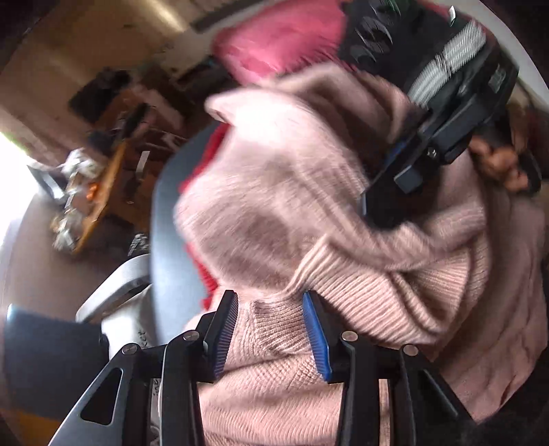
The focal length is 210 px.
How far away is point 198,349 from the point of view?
7.4 centimetres

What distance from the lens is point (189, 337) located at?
76 mm

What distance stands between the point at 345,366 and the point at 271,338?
5.8cm

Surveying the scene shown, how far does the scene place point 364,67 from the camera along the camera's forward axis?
0.209 m

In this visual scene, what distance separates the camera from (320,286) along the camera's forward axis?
0.386 ft

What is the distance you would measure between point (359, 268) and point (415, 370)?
6.8 centimetres

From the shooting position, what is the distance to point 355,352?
6.8 centimetres

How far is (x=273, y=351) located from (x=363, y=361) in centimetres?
6.6

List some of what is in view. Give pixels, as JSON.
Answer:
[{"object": "cluttered wooden table", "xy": [100, 192]}]

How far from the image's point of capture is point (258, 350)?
0.382ft

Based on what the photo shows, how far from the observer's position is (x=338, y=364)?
6.8cm

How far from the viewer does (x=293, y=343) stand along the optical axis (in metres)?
0.115

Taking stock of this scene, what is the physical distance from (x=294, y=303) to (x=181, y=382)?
85 mm

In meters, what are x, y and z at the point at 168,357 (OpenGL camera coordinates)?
(-0.037, -0.044, -0.062)

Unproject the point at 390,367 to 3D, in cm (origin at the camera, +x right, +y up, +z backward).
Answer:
(4.8, -5.2, -6.2)
